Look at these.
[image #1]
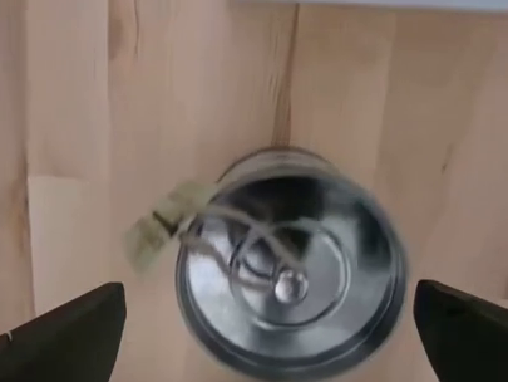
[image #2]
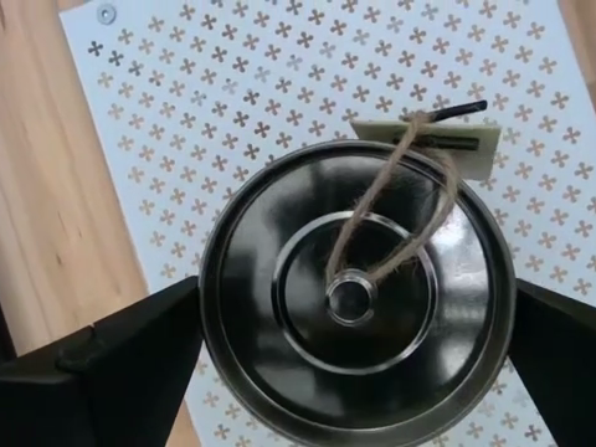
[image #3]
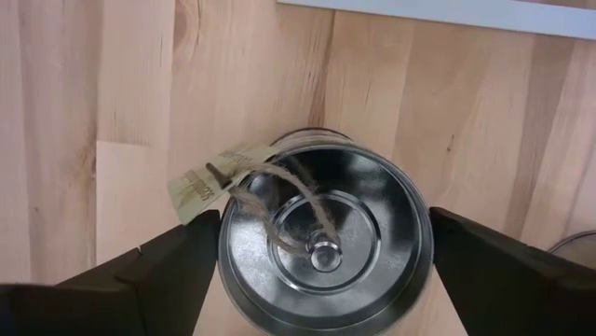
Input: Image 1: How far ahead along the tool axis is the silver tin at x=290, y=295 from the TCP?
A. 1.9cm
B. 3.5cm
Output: A. 1.9cm
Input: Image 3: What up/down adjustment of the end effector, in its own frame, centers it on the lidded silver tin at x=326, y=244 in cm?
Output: down 0.3cm
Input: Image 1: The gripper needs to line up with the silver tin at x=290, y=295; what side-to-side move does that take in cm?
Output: right 0.7cm
